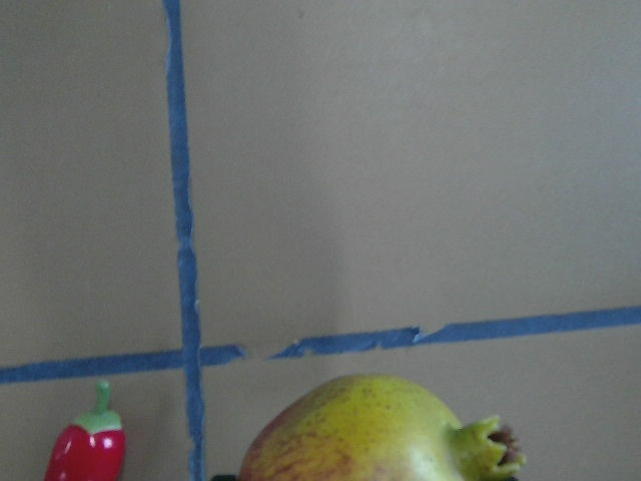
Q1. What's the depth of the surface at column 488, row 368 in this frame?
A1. Approximately 25.5cm.

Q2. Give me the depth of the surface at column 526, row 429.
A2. The surface at column 526, row 429 sits about 25.3cm away.

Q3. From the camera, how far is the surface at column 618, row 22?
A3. That's 27.8cm.

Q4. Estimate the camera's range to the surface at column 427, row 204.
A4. It's about 26.2cm away.

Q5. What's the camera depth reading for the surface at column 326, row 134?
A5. I'd say 26.3cm.

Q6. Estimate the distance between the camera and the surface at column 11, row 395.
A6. The depth is 24.3cm.

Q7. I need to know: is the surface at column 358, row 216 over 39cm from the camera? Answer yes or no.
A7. No.

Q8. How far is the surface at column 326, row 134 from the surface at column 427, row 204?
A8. I get 7.0cm.

